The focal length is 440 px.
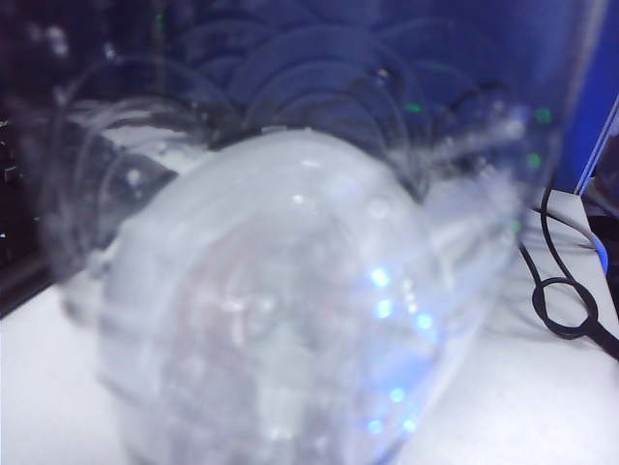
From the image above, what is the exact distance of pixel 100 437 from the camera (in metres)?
0.156

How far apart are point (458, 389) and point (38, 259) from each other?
0.690ft

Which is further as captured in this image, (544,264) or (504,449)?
(544,264)

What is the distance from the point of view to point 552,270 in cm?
27.5

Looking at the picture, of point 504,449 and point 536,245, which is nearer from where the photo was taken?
point 504,449

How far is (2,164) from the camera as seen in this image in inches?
9.64

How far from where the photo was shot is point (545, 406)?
0.643ft

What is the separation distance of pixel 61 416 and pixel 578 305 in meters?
0.261

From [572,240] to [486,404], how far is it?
0.550 feet

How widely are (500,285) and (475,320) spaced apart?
39 millimetres

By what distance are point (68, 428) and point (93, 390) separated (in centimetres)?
1.6

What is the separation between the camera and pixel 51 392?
167 millimetres

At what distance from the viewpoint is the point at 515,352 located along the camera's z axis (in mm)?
221

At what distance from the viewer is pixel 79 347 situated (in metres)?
0.185

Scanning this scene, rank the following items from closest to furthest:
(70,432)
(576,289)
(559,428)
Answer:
(70,432) → (559,428) → (576,289)

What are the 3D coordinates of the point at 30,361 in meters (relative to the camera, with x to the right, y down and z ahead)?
(-0.115, 0.051, 0.177)

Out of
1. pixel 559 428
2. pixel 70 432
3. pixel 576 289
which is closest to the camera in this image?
pixel 70 432

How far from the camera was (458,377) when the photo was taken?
0.204 metres

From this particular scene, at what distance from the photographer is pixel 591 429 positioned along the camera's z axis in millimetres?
188

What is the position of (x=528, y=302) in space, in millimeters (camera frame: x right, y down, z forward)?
(120, 39, 251)

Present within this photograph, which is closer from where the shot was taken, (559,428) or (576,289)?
(559,428)

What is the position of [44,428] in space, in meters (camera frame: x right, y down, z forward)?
(-0.097, 0.069, 0.156)

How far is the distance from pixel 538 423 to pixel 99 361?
18.5cm
